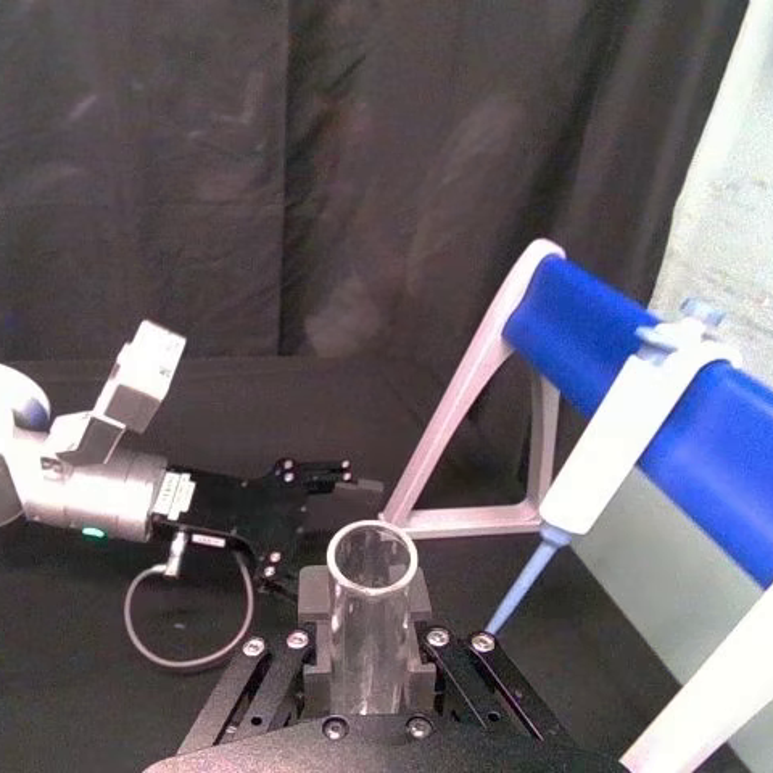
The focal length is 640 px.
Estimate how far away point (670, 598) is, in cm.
85.2
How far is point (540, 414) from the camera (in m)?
0.541
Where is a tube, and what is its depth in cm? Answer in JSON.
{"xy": [372, 559], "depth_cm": 14.6}
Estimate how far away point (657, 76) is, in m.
0.730
